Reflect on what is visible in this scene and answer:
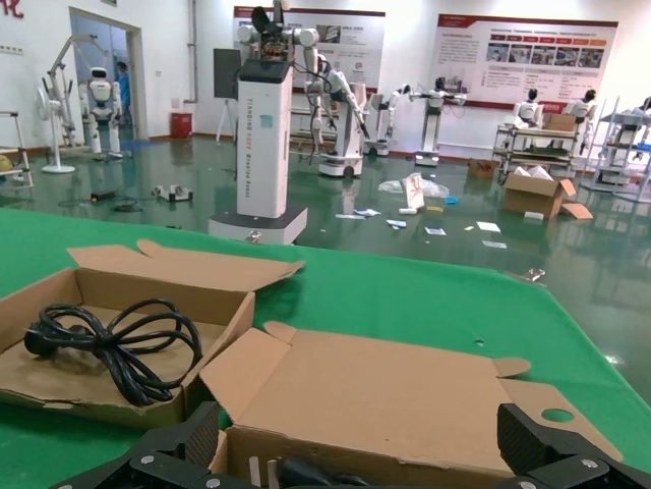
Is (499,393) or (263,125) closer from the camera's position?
(499,393)

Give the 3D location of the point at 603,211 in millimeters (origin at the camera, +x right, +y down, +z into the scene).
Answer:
(3428, -440, 4899)

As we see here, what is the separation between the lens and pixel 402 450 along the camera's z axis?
28.4 centimetres

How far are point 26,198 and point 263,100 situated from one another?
2795 mm

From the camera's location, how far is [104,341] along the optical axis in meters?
0.38

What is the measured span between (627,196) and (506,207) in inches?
87.15

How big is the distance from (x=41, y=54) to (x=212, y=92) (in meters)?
2.78

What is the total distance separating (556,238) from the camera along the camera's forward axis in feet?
12.22

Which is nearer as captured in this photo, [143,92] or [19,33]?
[19,33]

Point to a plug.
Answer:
(306,474)

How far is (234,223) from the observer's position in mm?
2511

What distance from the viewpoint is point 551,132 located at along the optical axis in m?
5.51

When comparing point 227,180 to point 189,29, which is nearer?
point 227,180

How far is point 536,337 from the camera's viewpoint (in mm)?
539

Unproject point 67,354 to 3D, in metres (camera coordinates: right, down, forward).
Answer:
(-0.283, 0.117, 0.430)

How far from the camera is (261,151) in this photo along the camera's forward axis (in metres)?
2.53

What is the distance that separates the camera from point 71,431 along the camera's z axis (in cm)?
33.7

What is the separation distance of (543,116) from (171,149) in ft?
19.32
